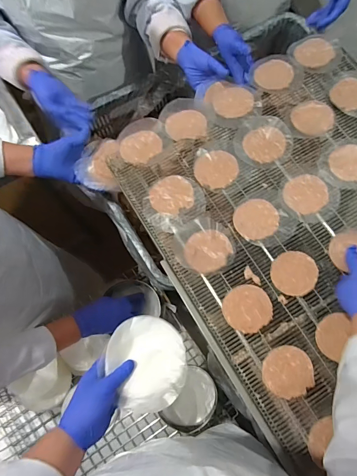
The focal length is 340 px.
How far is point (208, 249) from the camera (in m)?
0.648
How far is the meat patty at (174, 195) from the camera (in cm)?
68.5
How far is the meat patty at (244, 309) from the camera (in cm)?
61.8
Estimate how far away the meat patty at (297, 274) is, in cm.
63.5
